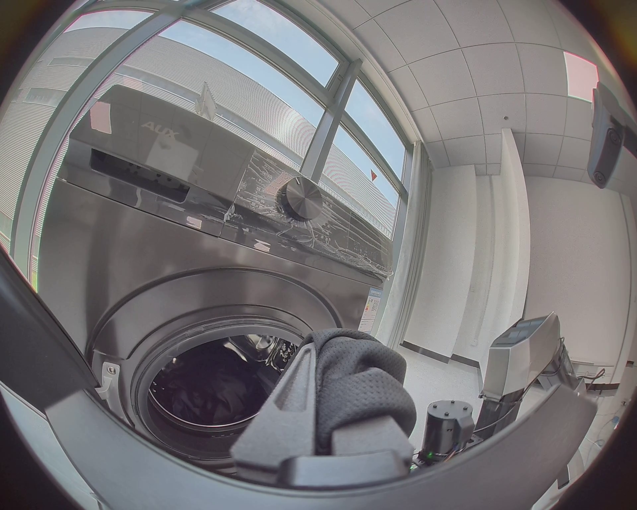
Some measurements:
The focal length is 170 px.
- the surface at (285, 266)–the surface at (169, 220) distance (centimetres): 14.3
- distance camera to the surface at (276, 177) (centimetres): 20.0
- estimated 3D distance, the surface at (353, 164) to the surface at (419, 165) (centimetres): 127.4
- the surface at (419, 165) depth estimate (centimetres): 196.3
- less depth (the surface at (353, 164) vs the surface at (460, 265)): surface at (353, 164)
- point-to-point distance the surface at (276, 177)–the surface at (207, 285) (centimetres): 15.1
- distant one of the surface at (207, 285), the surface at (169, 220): surface at (207, 285)
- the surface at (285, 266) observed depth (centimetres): 22.2
